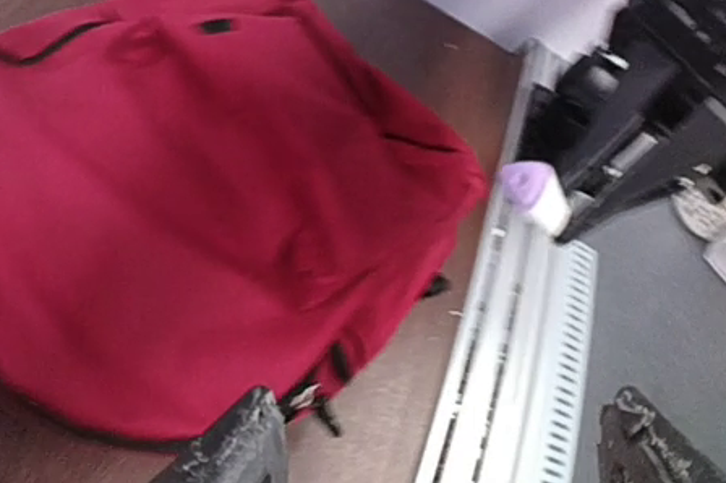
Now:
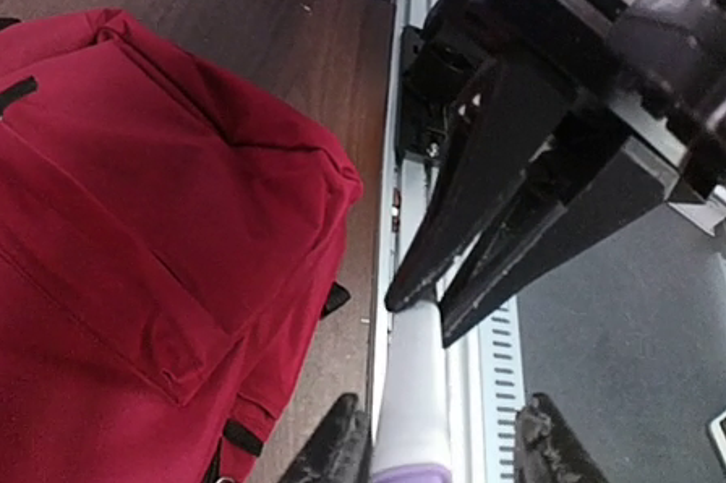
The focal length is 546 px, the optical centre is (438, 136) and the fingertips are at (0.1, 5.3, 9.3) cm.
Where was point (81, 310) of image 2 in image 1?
[233, 208]
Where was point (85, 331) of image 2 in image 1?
[231, 225]
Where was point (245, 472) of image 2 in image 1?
[331, 394]
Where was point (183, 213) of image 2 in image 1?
[339, 162]
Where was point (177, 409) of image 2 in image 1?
[297, 313]
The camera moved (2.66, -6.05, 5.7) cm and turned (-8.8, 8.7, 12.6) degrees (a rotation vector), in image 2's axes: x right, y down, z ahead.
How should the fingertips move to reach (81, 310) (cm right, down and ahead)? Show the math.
In image 1: (233, 208)
Lens distortion: too large to triangulate
Estimated depth: about 23.0 cm
Right of the camera: about -18.3 cm
Down from the camera: about 8.9 cm
From the fingertips = (right, down, depth) - fingertips = (-18.3, 8.9, 23.0) - (0.1, 5.3, 9.3) = (-18.4, 3.6, 13.7) cm
Between the fingers? no
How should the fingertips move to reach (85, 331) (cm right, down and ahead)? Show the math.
In image 1: (231, 225)
Lens distortion: too large to triangulate
Estimated depth: about 22.7 cm
Right of the camera: about -18.1 cm
Down from the camera: about 10.0 cm
From the fingertips = (right, down, depth) - fingertips = (-18.1, 10.0, 22.7) - (0.1, 5.3, 9.3) = (-18.2, 4.7, 13.4) cm
Between the fingers? no
